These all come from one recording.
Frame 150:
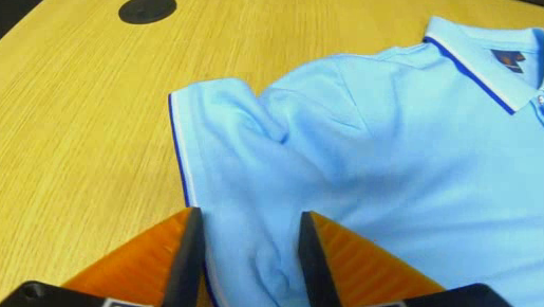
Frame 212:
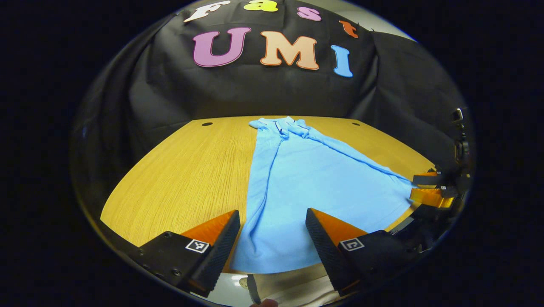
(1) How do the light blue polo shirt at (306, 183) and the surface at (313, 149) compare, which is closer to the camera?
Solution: the light blue polo shirt at (306, 183)
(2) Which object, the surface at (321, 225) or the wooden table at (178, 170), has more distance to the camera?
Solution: the wooden table at (178, 170)
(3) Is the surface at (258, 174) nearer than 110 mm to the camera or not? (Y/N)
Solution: N
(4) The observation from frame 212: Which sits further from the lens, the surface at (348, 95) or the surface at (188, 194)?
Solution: the surface at (348, 95)
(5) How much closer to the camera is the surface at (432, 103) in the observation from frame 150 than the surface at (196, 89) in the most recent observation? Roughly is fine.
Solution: 355 mm
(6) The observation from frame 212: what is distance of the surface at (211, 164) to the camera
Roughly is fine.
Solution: 279 mm
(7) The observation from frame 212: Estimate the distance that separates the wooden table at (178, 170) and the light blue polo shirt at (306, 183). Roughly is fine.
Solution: 266 mm
